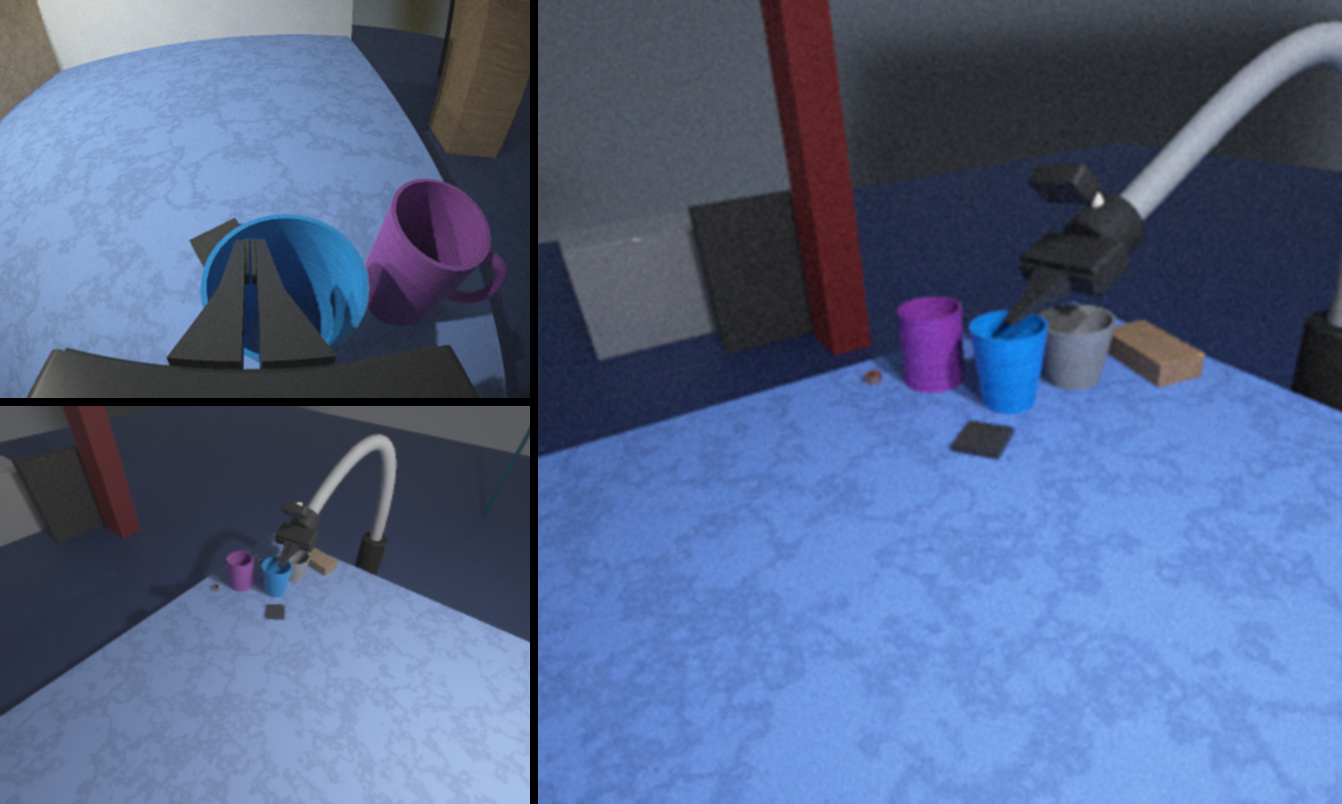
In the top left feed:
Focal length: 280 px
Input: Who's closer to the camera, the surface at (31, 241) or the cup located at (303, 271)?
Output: the cup located at (303, 271)
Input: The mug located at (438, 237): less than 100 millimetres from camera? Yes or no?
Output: no
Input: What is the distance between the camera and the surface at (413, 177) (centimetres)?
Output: 31.4 centimetres
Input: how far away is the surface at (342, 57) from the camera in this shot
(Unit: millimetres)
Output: 613 millimetres
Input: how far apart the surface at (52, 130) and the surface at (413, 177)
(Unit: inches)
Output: 26.3 inches
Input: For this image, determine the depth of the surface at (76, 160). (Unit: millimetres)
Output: 380 millimetres
